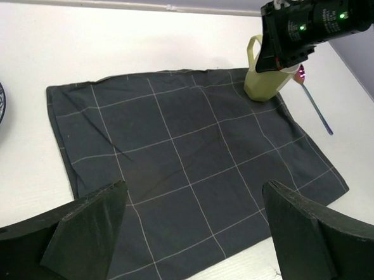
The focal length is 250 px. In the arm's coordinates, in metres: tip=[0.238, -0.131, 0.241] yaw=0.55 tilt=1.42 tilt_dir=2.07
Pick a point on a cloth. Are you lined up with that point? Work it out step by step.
Cloth: pixel (266, 139)
Where the gripper would land if it went straight down: (152, 248)
Error right in the image ≈ 0.204 m
Error up in the image ≈ 0.214 m
Image right, in the arm's axes = (cos(yaw), sin(yaw)) = (cos(0.55), sin(0.55)) = (0.853, 0.523)
Image up, in the arm's axes = (-sin(yaw), cos(yaw)) = (-0.523, 0.853)
Move = error right · image right + error up · image up = 0.204 · (0.853, 0.523) + 0.214 · (-0.523, 0.853) = (0.062, 0.289) m
Goal = tip + move = (0.238, -0.131) + (0.062, 0.289) = (0.300, 0.158) m
Length of the move = √(0.062² + 0.289²) = 0.296 m
Lined up (within 0.02 m)? 0.296 ≥ 0.02, so no
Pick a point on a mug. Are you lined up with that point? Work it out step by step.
Mug: pixel (265, 85)
Where the gripper would land if it went straight down: (152, 248)
Error right in the image ≈ 0.191 m
Error up in the image ≈ 0.311 m
Image right, in the arm's axes = (cos(yaw), sin(yaw)) = (cos(0.55), sin(0.55)) = (0.853, 0.523)
Image up, in the arm's axes = (-sin(yaw), cos(yaw)) = (-0.523, 0.853)
Move = error right · image right + error up · image up = 0.191 · (0.853, 0.523) + 0.311 · (-0.523, 0.853) = (0.000, 0.365) m
Goal = tip + move = (0.238, -0.131) + (0.000, 0.365) = (0.238, 0.234) m
Length of the move = √(0.000² + 0.365²) = 0.365 m
Lined up (within 0.02 m)? 0.365 ≥ 0.02, so no
